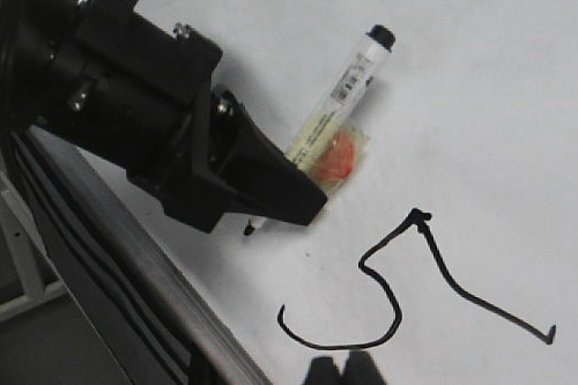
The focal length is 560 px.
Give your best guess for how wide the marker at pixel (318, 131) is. 17 mm
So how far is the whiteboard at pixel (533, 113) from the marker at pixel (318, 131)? 109 mm
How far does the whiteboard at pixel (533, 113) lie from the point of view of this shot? 271 mm
